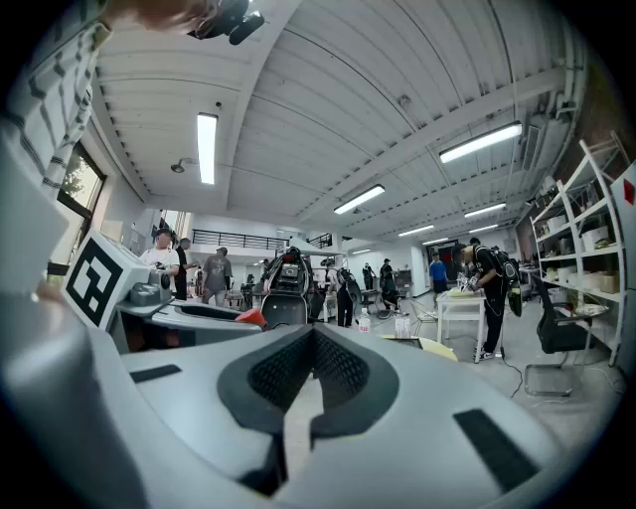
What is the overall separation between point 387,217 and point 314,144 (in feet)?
10.795

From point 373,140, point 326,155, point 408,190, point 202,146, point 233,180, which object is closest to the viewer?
point 202,146

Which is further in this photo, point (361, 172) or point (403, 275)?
point (403, 275)

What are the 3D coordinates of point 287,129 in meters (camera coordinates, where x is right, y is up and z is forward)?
(-0.370, 1.506, 1.523)

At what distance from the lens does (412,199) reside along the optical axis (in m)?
3.184

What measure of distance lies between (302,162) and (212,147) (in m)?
1.307

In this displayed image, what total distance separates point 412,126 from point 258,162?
87.55 inches

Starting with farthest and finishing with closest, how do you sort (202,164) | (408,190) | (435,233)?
(435,233), (408,190), (202,164)

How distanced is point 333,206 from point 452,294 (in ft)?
9.632

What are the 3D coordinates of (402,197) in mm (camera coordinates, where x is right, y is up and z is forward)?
(2004, 1297, 3144)

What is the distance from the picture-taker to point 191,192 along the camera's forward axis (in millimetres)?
2414

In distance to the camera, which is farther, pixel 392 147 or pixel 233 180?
pixel 233 180

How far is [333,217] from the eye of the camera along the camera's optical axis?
4151 mm

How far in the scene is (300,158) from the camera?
6.711ft

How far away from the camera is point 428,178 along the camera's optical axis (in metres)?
2.364

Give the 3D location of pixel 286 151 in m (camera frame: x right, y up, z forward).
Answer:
(-0.444, 1.437, 1.883)

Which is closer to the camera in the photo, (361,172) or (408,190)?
(361,172)

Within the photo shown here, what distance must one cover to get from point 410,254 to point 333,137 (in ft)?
14.830

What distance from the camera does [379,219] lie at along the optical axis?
14.466ft

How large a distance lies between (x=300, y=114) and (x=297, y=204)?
7.172ft

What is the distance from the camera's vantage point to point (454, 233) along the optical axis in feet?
14.029

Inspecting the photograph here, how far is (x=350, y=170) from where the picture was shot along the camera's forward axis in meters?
2.335

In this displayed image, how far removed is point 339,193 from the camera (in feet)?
8.951
